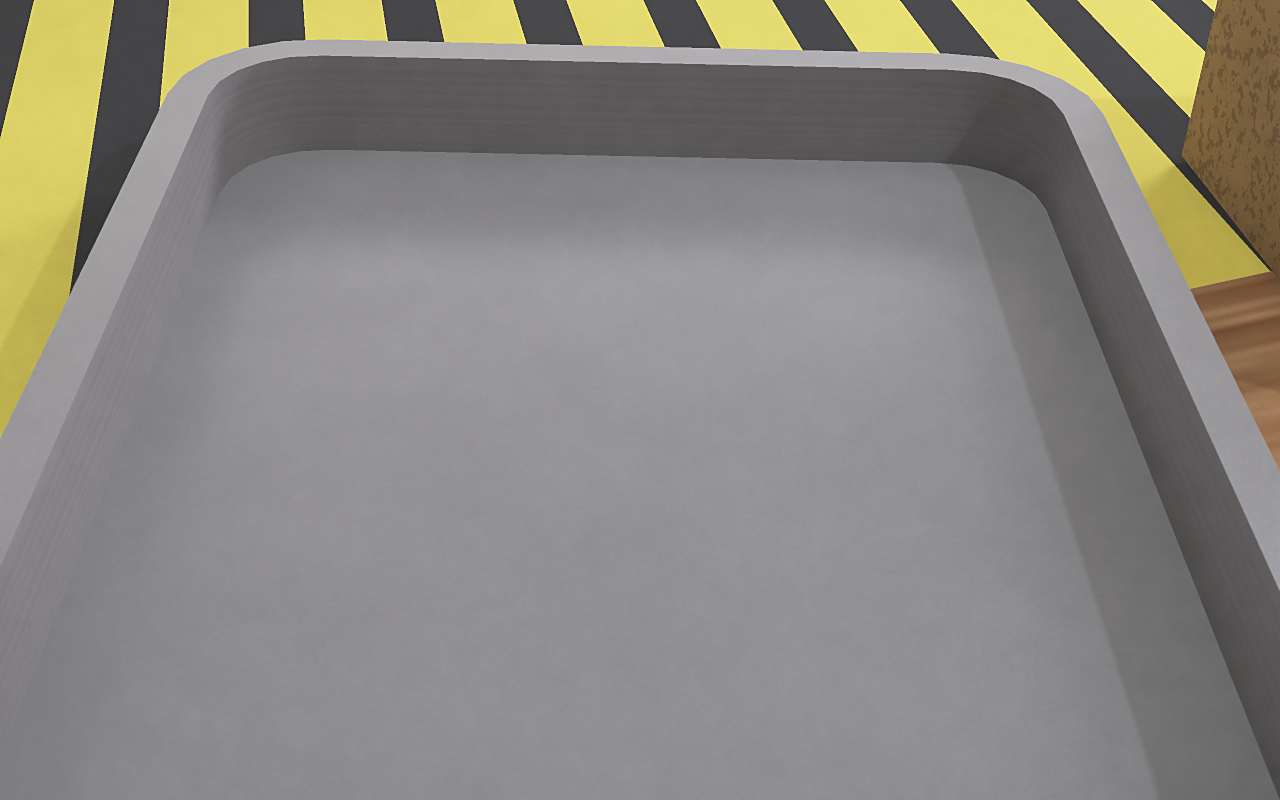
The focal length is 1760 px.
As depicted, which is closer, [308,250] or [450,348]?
[450,348]

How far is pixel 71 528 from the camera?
24.2cm

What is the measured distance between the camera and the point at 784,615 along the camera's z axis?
0.788 feet

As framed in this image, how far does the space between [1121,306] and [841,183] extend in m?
0.07

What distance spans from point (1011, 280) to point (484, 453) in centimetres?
10.5

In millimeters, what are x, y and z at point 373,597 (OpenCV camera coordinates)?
(-37, 27, 241)

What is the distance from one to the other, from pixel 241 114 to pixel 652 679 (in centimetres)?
15.9

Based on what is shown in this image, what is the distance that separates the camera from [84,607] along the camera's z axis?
23.8cm

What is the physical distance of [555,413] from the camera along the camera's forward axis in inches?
10.90

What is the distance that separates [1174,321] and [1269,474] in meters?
0.04

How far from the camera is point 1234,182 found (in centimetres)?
33.7

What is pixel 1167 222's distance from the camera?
1.112 ft

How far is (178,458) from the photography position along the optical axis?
265 millimetres

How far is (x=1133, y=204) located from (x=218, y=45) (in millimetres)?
208

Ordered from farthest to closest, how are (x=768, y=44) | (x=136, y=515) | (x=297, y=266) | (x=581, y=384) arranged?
1. (x=768, y=44)
2. (x=297, y=266)
3. (x=581, y=384)
4. (x=136, y=515)

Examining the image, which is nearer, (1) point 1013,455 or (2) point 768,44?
(1) point 1013,455

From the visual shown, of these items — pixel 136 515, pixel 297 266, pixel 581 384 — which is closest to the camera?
pixel 136 515

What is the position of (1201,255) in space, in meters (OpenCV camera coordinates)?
(0.105, -0.027, 0.329)

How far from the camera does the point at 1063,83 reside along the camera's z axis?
0.33 metres

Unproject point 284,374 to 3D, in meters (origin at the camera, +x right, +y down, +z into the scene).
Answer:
(-0.057, -0.004, 0.284)

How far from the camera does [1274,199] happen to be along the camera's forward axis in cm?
32.1

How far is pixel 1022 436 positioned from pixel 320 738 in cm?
12.0

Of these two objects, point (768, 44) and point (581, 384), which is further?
point (768, 44)
